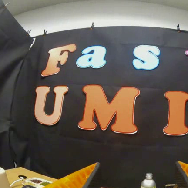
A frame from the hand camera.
In this picture, how far from the camera is the spot at pixel (130,75)? No need to be exact.
Answer: 98 centimetres
Quick one: the spot at pixel (117,107) or the spot at pixel (151,46), which is farther out from the camera?
Answer: The spot at pixel (151,46)
Depth reading at the spot at pixel (88,100)? No need to be exact.
Answer: 97 centimetres
which is nearer, the spot at pixel (150,23) or the spot at pixel (155,48)
Answer: The spot at pixel (155,48)
Checking: how far is the spot at pixel (177,4) from my camera right now? No need to be exact.
Answer: 159 centimetres
